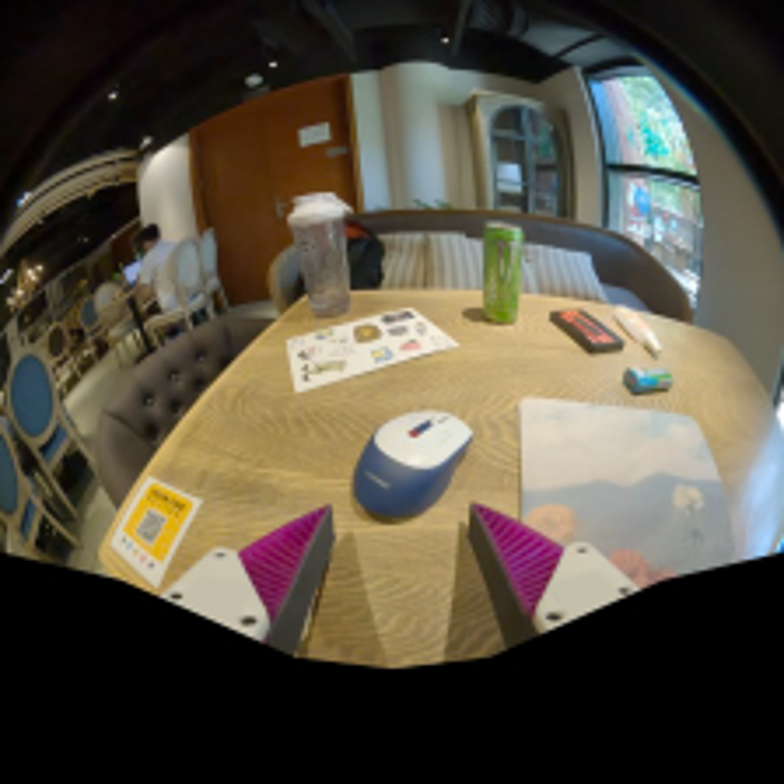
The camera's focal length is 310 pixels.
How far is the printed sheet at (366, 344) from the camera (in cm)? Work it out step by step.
Physical size ~ 21.1 cm
Opposite edges: (292, 366), (433, 326)
Apparent size = sqrt((433 - 292)**2 + (366 - 326)**2) = 147 px
Distance from the camera = focal length * physical size / apparent size = 310 * 21.1 / 147 = 44.5 cm
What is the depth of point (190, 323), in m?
2.269
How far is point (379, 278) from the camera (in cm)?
122.5
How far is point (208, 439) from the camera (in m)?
0.293
